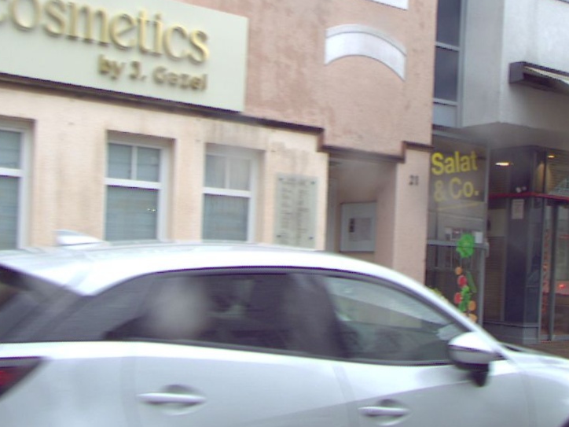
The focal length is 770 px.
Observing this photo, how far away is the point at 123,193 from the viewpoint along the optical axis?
8171 mm

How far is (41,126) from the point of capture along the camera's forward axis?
7460 mm

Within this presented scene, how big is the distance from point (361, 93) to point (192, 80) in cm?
238

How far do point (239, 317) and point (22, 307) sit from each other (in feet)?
2.71

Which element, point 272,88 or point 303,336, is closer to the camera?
point 303,336

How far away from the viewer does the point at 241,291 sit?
124 inches

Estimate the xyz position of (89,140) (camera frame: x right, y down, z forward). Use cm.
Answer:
(-197, -70, 778)

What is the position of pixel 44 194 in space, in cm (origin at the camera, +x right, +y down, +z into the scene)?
(-234, -18, 748)

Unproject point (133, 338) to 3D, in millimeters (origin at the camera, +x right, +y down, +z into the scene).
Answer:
(-548, 438, 2772)

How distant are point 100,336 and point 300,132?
6653 mm

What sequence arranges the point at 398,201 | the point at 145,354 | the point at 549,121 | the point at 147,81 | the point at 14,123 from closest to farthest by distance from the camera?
the point at 145,354 → the point at 14,123 → the point at 147,81 → the point at 398,201 → the point at 549,121

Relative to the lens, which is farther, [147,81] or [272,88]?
[272,88]

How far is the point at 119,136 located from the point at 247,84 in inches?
62.9

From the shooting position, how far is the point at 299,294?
3.20 meters

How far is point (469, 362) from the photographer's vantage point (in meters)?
3.57

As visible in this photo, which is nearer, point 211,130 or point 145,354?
point 145,354

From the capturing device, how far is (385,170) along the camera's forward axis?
398 inches

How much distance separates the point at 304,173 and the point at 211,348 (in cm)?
645

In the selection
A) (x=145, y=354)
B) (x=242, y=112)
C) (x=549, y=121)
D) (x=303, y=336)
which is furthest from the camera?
(x=549, y=121)

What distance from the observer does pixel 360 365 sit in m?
3.25

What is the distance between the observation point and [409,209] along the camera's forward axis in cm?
1018

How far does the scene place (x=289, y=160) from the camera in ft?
29.9

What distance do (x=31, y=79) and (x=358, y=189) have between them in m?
4.83
